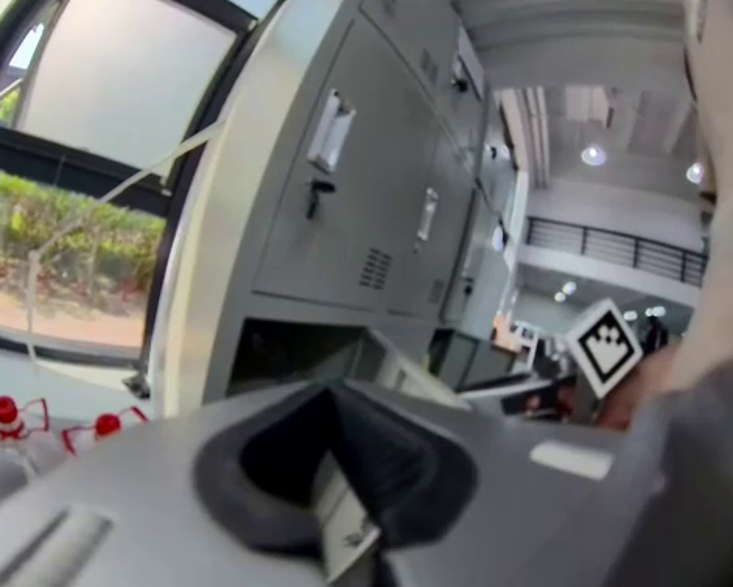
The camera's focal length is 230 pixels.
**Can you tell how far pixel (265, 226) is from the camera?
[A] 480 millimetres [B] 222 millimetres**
B

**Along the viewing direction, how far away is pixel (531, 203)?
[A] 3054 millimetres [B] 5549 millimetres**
B

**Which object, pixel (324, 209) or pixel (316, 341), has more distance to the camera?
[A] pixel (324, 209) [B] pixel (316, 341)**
B

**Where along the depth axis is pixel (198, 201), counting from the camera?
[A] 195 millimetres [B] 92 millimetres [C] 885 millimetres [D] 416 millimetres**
D

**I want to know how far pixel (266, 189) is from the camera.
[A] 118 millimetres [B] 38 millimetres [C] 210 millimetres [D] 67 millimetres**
C

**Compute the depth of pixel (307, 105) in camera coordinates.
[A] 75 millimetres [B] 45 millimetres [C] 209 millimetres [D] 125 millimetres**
C

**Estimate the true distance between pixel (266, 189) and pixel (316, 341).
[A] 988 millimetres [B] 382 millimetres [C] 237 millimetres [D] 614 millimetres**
B

